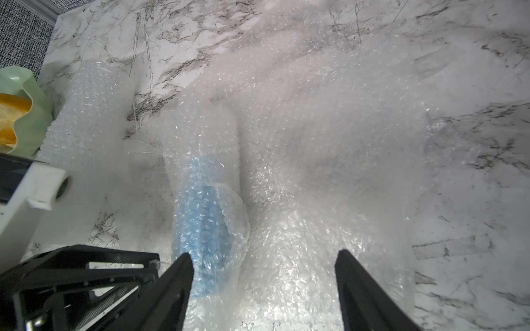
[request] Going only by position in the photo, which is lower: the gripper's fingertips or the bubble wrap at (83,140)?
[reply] the gripper's fingertips
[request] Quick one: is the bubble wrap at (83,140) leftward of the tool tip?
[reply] yep
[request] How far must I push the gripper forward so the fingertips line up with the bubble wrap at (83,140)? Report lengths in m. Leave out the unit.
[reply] 0.181
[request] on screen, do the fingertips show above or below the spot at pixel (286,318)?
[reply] above
